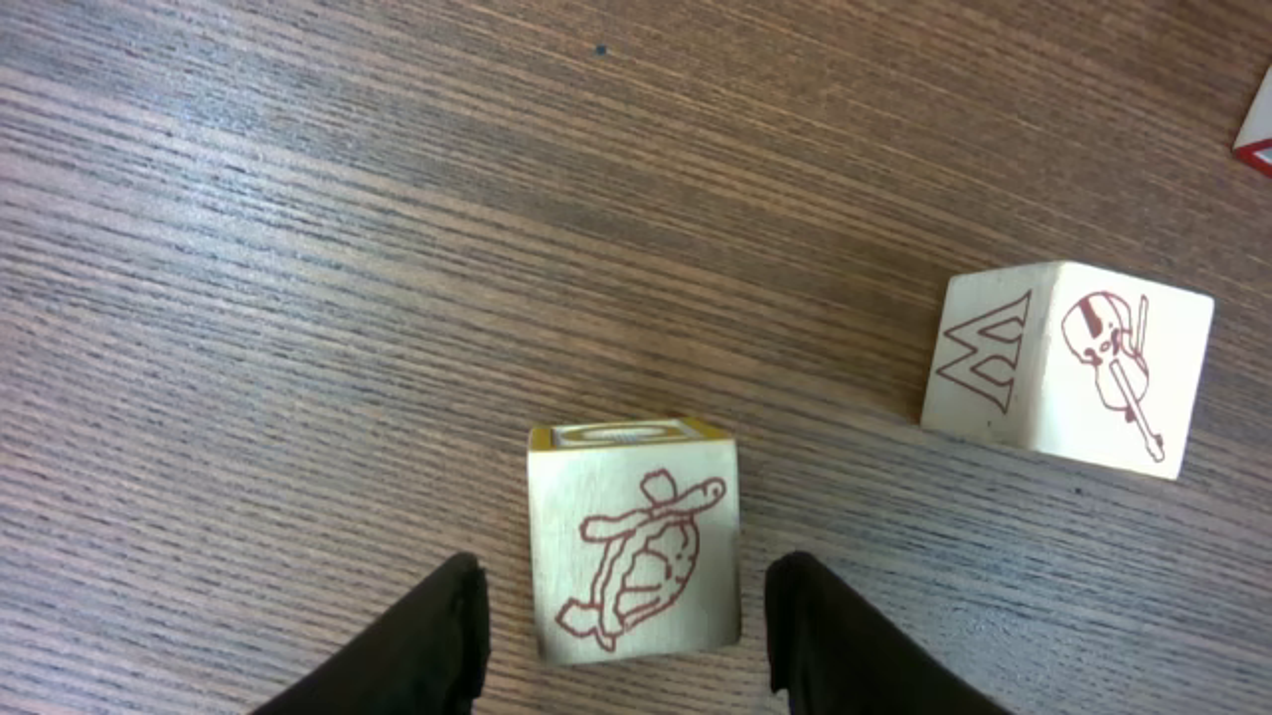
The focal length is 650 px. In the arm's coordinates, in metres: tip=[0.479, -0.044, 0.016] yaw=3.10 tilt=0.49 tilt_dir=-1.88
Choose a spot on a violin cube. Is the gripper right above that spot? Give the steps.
Violin cube: pixel (1068, 372)
Spot straight below the gripper: (632, 587)
Gap right in the picture ≈ 0.068 m
Gap up in the picture ≈ 0.033 m
Picture right, in the arm's axes = (cos(yaw), sin(yaw)) = (cos(3.10), sin(3.10)) = (-0.999, 0.042)
Picture up, in the arm's axes = (-sin(yaw), cos(yaw)) = (-0.042, -0.999)
Move = gap right × picture right + gap up × picture up = 0.068 × (-0.999, 0.042) + 0.033 × (-0.042, -0.999) = (-0.069, -0.030) m
Goal = tip + move = (0.479, -0.044) + (-0.069, -0.030) = (0.410, -0.074) m
Distance to move = √((-0.069)² + (-0.030)²) = 0.075 m
Lined up (within 0.02 m)? 0.075 ≥ 0.02, so no
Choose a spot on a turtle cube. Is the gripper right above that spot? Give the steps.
Turtle cube: pixel (635, 539)
Spot straight below the gripper: (632, 587)
Gap right in the picture ≈ 0.000 m
Gap up in the picture ≈ 0.008 m
Picture right, in the arm's axes = (cos(yaw), sin(yaw)) = (cos(3.10), sin(3.10)) = (-0.999, 0.042)
Picture up, in the arm's axes = (-sin(yaw), cos(yaw)) = (-0.042, -0.999)
Move = gap right × picture right + gap up × picture up = 0.000 × (-0.999, 0.042) + 0.008 × (-0.042, -0.999) = (0.000, -0.008) m
Goal = tip + move = (0.479, -0.044) + (0.000, -0.008) = (0.479, -0.052) m
Distance to move = √(0.000² + (-0.008)²) = 0.008 m
Lined up (within 0.02 m)? 0.008 < 0.02, so yes
